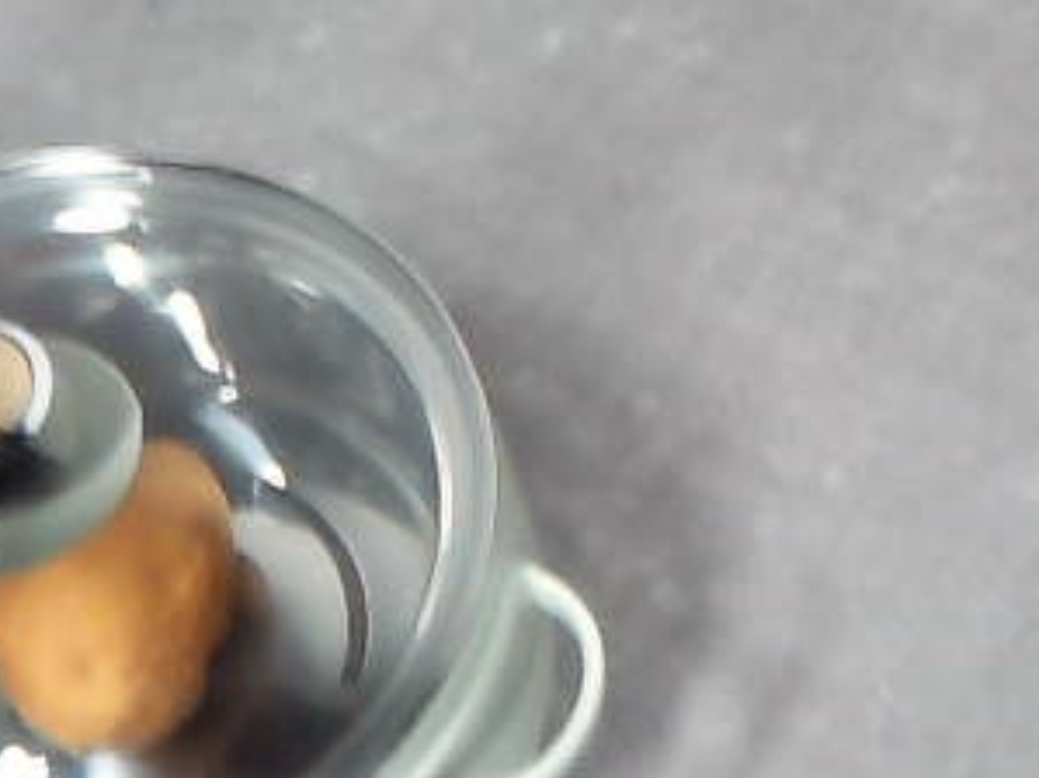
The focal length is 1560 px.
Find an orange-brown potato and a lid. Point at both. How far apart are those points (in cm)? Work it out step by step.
Orange-brown potato: at (116, 616), depth ≈ 43.5 cm
Lid: at (314, 373), depth ≈ 48.5 cm
Gap in the image plane ≈ 8.4 cm
Depth gap = 48.5 − 43.5 = 5.0 cm
Total distance = √(gap in the image plane² + depth gap²) = √(8.4² + 5.0²) = 9.8 cm
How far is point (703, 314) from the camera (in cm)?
59.8
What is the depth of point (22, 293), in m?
0.47
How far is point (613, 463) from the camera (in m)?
0.57
